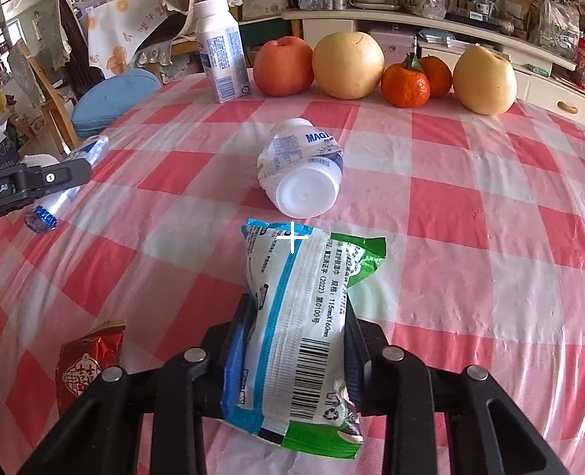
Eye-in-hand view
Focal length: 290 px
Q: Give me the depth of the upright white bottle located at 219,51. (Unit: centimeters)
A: 27 cm.
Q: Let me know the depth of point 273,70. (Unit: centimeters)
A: 28 cm.
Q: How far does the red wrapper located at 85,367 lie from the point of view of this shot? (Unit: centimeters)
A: 10 cm.
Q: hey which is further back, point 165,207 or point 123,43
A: Point 123,43.
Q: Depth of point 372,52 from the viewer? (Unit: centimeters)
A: 24 cm.
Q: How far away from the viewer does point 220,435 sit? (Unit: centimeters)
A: 10 cm.
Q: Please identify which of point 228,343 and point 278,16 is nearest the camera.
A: Point 228,343.
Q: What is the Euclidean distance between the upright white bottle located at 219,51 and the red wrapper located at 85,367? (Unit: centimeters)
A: 33 cm.
